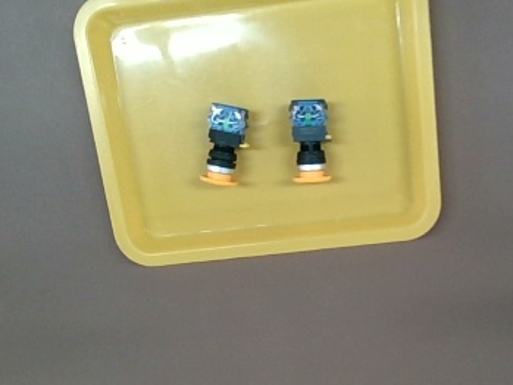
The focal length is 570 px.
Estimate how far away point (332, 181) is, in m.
0.588
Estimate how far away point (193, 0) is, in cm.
53.8
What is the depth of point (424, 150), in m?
0.551
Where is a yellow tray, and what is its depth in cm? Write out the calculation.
Position in the image: (375, 43)
Edges: (94, 137), (434, 93)
Span in pixels = sqrt((434 - 94)^2 + (137 - 93)^2) = 343 px
Physical span: about 33.3 cm
Distance from the camera = focal length * physical span / span in pixels = 570 * 33.3 / 343 = 55.3 cm
